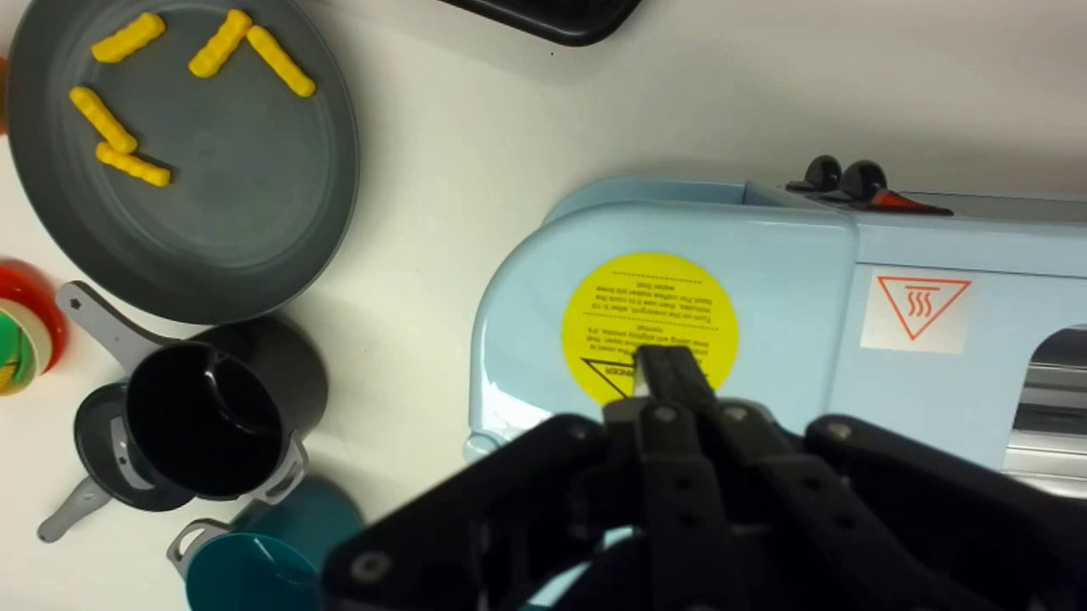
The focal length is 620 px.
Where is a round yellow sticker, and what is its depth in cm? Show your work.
Location: (650, 299)
Opposite edges: (562, 337), (734, 312)
Size in pixels = sqrt((734 - 562)**2 + (337 - 312)**2) = 174 px
Physical size ~ 6.4 cm
Depth = focal length * physical size / size in pixels = 620 * 6.4 / 174 = 22.8 cm
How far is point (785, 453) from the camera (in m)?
0.11
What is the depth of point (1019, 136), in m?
0.39
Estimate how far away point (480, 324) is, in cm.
24.4
